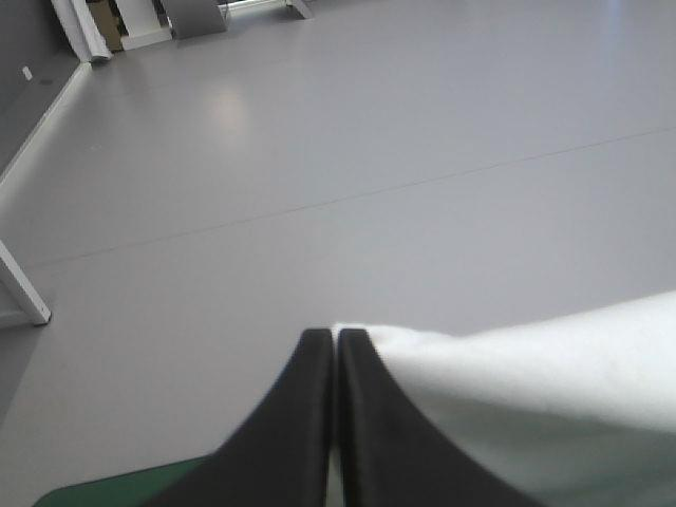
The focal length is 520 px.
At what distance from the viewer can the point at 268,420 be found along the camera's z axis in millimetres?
79

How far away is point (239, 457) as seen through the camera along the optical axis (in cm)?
6.9

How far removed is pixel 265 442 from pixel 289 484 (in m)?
0.012

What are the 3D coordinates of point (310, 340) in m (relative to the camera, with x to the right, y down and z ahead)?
(-0.005, 0.024, 0.110)

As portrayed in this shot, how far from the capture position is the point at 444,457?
0.227 ft

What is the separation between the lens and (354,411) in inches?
3.24

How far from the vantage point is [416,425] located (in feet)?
0.258

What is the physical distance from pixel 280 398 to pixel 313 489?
2.3cm

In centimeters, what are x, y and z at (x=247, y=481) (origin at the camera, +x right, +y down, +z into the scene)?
(-1.0, 3.0, 6.3)

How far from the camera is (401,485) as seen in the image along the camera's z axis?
2.44 inches

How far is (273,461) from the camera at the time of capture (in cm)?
6.8

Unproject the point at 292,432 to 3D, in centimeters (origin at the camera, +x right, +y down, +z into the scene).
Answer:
(-0.6, 3.0, 7.5)

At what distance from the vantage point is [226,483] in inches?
2.46

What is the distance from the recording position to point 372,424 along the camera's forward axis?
0.256 ft
